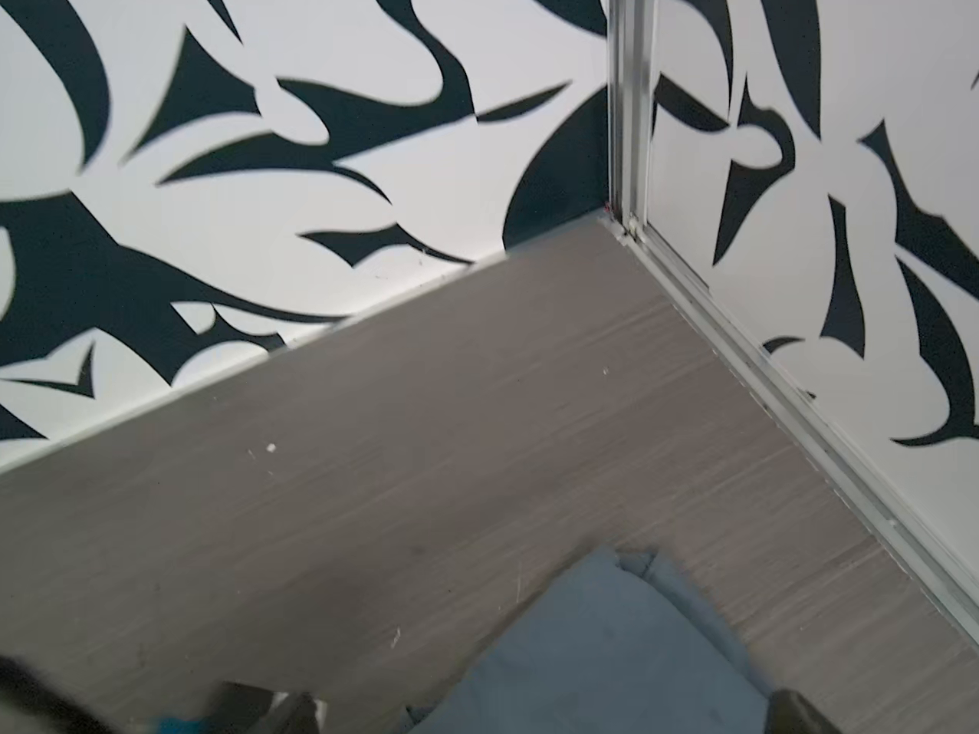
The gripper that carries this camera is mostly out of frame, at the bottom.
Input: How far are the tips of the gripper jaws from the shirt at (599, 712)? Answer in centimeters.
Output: about 25.7 cm
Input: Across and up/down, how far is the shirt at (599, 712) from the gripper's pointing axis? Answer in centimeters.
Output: 3.5 cm right, 20.8 cm down
